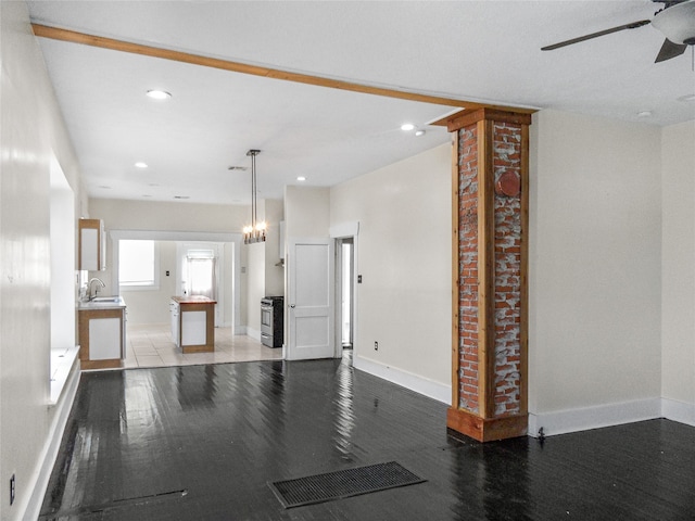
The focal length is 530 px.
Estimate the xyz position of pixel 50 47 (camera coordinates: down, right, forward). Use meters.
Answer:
(-1.30, -1.81, 3.24)

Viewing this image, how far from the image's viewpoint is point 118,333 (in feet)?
24.6

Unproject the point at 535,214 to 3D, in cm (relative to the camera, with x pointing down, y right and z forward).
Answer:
(-39, 158, 445)

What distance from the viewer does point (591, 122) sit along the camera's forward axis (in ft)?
15.4

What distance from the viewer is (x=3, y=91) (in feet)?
7.33

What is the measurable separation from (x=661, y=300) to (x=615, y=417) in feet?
3.93

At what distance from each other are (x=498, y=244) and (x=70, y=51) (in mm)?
3374

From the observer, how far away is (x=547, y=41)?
10.2ft

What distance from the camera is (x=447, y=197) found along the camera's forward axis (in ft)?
18.5

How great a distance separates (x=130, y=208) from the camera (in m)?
10.3

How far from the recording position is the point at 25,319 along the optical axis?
2715 millimetres

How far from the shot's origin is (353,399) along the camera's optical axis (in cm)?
572

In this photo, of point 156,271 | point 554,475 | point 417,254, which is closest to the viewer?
point 554,475

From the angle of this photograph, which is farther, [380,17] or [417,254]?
[417,254]

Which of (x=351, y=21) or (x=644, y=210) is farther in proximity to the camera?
(x=644, y=210)

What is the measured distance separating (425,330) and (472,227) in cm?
189

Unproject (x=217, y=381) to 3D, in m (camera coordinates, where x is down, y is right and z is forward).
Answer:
(1.52, -1.63, 6.66)

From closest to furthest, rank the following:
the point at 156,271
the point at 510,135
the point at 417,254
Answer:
the point at 510,135
the point at 417,254
the point at 156,271

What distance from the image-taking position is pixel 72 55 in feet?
11.1

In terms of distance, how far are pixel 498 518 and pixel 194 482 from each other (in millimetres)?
1919

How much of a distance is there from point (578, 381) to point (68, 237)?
5212mm

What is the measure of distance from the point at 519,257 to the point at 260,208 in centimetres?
653

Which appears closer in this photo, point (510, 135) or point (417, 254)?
point (510, 135)
